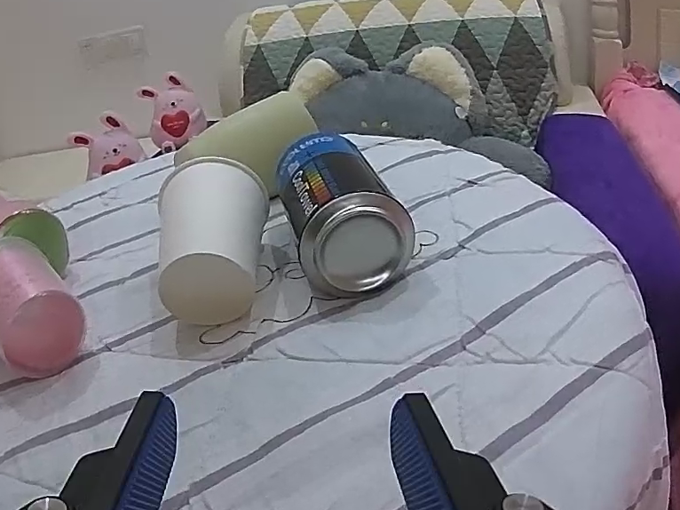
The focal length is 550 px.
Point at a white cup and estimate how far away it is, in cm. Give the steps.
Location: (213, 208)
Edges: (160, 240), (261, 241)
Size in pixels = sqrt((261 - 160)^2 + (241 - 240)^2) = 101 px
Physical size ≈ 5.7 cm
Distance from the camera = focal length * physical size / size in pixels = 550 * 5.7 / 101 = 31.0 cm
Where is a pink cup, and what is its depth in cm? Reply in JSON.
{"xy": [26, 312], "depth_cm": 26.9}
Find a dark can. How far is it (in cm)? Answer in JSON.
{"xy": [351, 227], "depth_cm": 28.1}
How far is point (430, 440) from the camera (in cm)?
9.9
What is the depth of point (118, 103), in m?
1.54
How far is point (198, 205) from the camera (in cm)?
31.0
